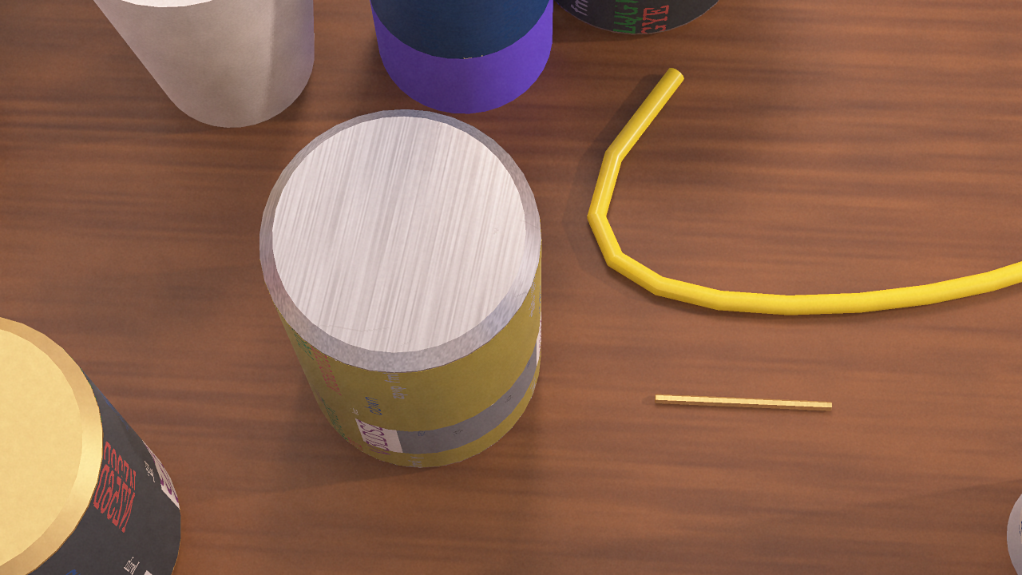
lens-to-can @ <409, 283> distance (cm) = 44.1
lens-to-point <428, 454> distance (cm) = 51.8
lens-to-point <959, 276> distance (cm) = 55.6
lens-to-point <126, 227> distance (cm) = 56.6
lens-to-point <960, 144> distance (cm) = 57.2
